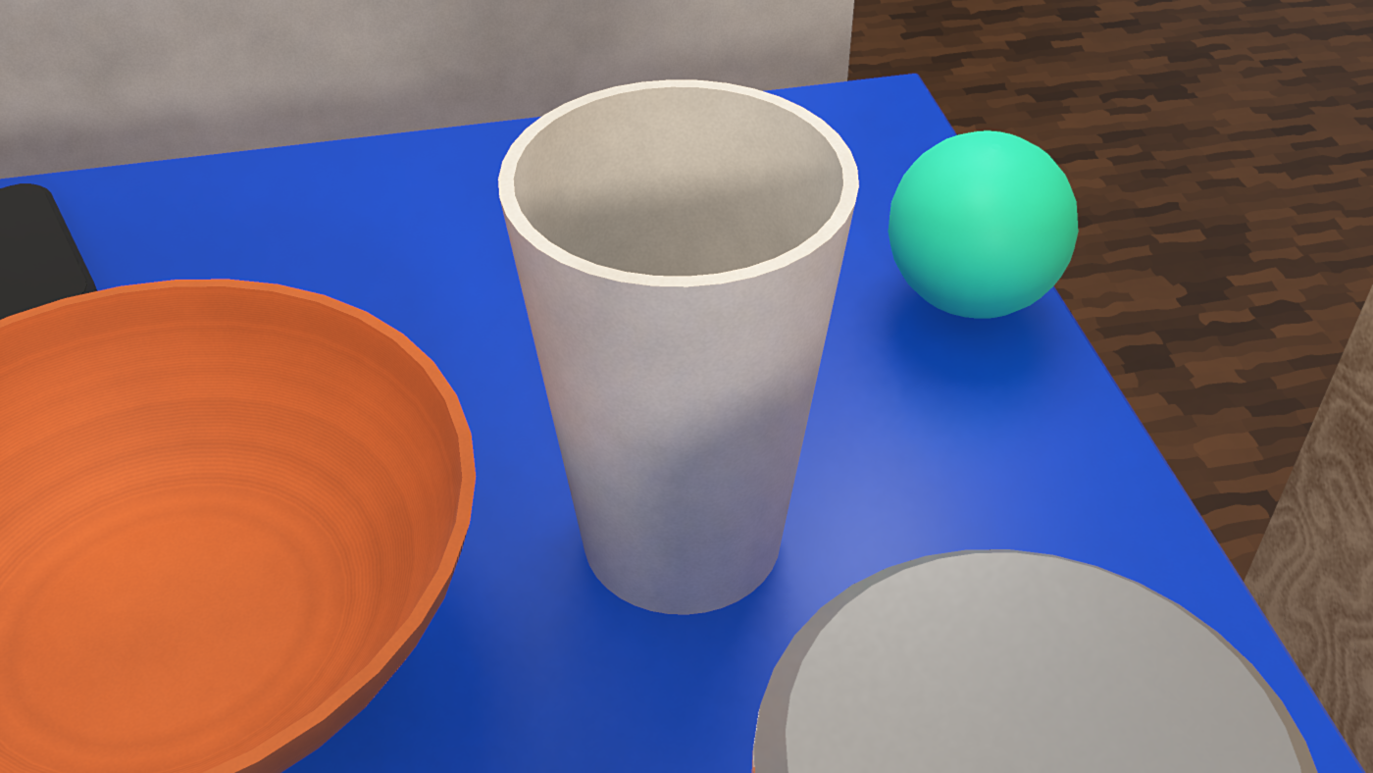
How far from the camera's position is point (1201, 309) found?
5.093 ft

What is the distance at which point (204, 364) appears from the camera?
1.176 feet

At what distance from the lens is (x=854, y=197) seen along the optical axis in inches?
10.51

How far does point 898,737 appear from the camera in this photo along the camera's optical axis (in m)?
0.179

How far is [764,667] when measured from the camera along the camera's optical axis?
1.048 ft

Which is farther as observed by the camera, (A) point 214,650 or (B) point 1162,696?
(A) point 214,650

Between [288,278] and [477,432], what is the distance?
9.4 centimetres

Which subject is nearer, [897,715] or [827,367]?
[897,715]

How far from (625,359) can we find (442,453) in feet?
0.251

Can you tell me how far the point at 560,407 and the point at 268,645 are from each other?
3.69 inches

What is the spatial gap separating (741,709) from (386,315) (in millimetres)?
172

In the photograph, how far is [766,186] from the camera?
0.304m

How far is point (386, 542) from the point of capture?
331 millimetres

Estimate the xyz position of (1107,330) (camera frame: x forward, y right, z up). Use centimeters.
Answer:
(152.7, 46.9, 6.3)

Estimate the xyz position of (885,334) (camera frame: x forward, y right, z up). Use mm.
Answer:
(405, 59, 15)

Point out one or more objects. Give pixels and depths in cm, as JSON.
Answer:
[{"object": "cup", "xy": [674, 354], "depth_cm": 26.1}]

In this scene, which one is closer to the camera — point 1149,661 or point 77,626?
point 1149,661

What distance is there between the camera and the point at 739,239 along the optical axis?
0.317m
